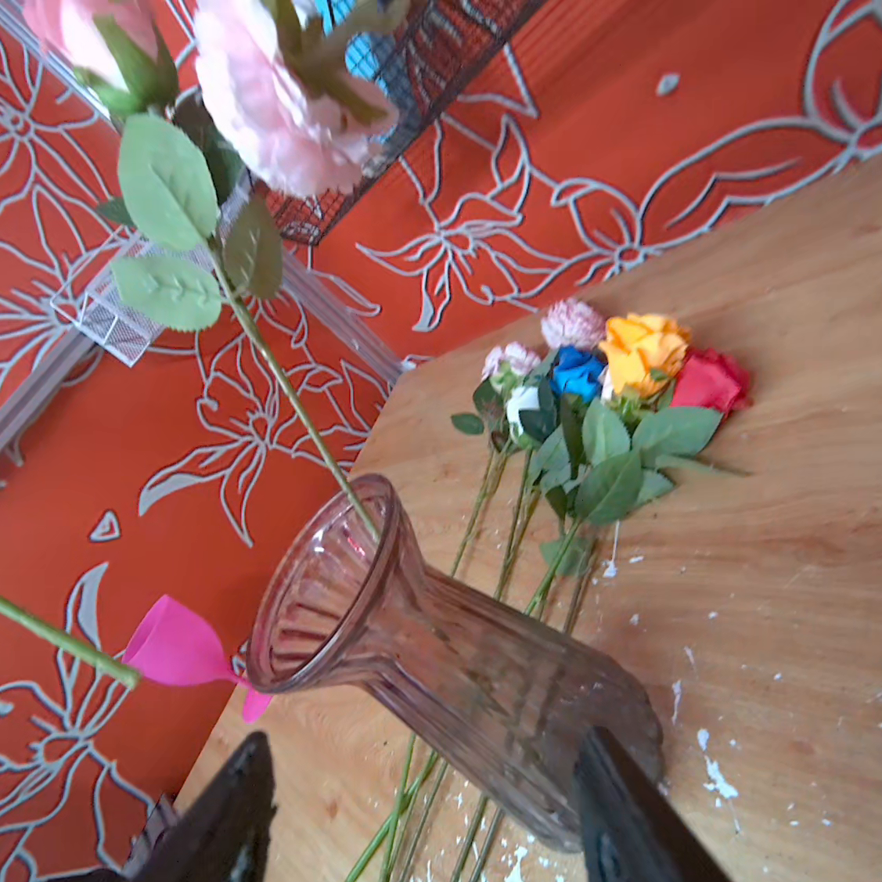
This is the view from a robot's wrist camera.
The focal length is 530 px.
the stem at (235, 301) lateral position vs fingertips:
8.6 cm left
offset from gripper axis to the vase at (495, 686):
3.3 cm right, then 11.0 cm down
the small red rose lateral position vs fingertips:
20.5 cm right
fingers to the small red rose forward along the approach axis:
28.6 cm
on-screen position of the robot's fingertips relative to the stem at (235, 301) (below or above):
below
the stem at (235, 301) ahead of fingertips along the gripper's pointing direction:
18.7 cm
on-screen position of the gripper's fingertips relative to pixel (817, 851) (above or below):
above
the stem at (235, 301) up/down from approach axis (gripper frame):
3.7 cm up
